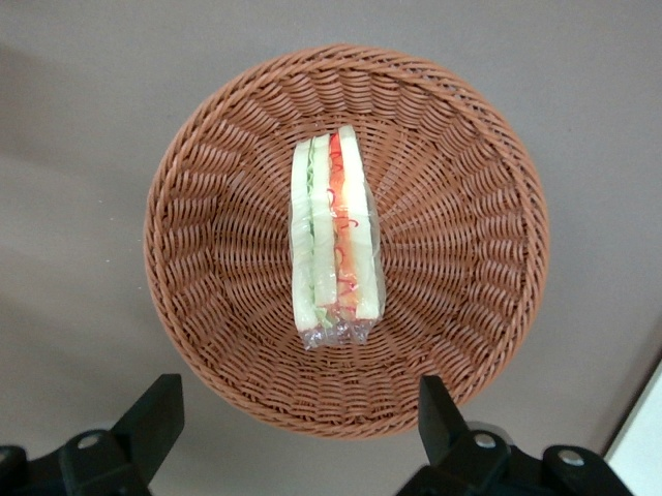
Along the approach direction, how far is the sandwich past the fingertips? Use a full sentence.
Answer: Along the gripper's pointing direction, the sandwich lies ahead of the fingertips by 8.5 cm.
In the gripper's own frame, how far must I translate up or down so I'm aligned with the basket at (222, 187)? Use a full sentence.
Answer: The up/down offset of the basket at (222, 187) from the tool axis, in the end effector's frame, is 7.8 cm up.
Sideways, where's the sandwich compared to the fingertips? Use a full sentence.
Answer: The side offset from the fingertips to the sandwich works out to 1.4 cm to the right.
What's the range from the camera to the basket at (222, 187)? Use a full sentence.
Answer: The camera sees the basket at a depth of 32.4 cm.
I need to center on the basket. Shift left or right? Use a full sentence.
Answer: The side of the gripper that the basket is on is the left.
